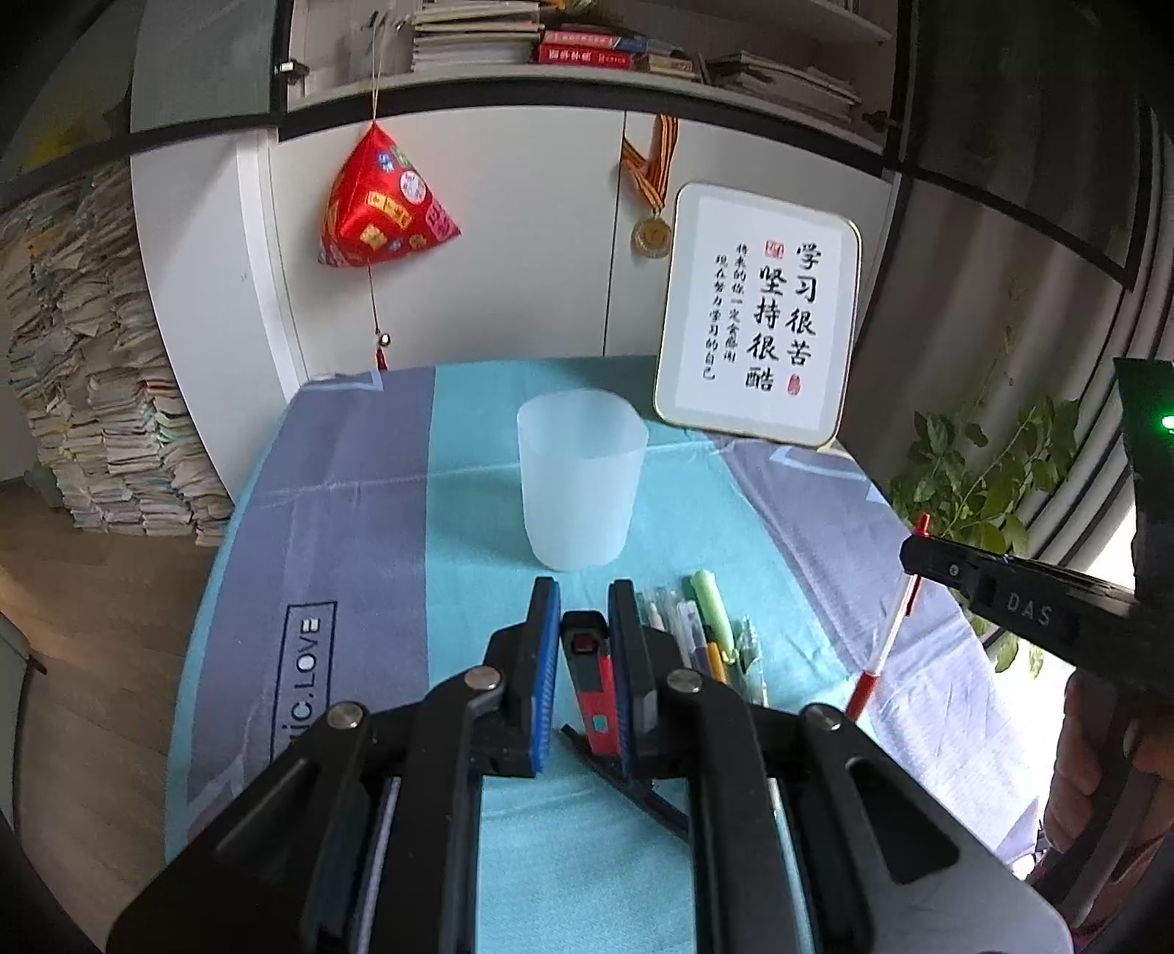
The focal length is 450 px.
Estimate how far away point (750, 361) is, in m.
0.392
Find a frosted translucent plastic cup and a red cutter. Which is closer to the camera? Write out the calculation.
Frosted translucent plastic cup: pixel (582, 489), depth ≈ 24.0 cm
Red cutter: pixel (591, 679), depth ≈ 12.7 cm
Comparison: 12.7 < 24.0
Closer to the camera: red cutter
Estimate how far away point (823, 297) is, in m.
0.366
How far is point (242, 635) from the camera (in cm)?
21.7
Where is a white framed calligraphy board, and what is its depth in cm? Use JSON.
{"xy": [760, 316], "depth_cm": 37.9}
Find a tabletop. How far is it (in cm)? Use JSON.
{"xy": [382, 514], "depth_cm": 31.0}
